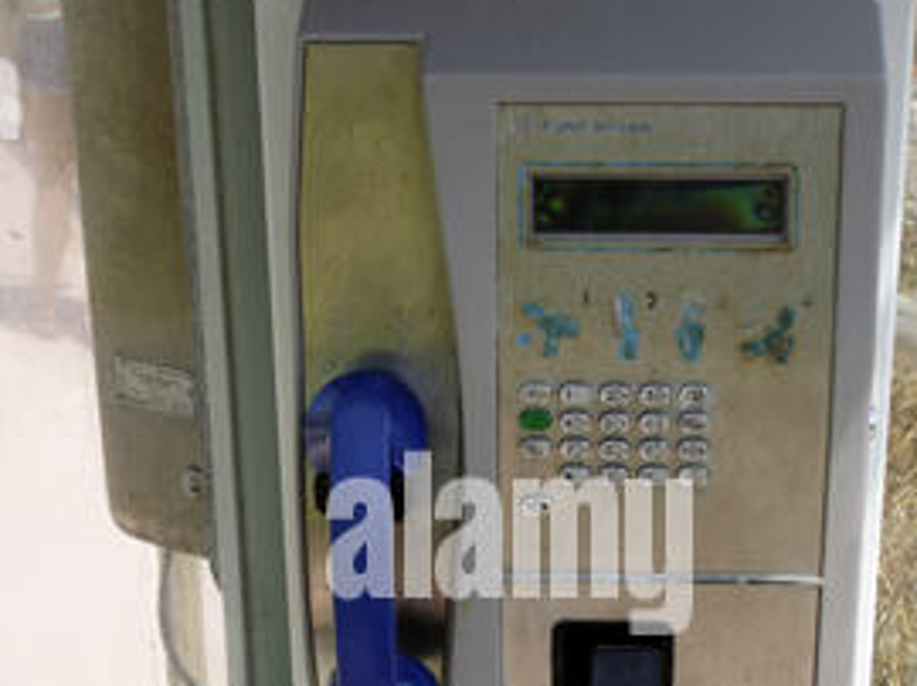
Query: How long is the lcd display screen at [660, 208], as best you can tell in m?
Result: 0.13m
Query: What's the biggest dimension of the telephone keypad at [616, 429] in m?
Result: 0.10m
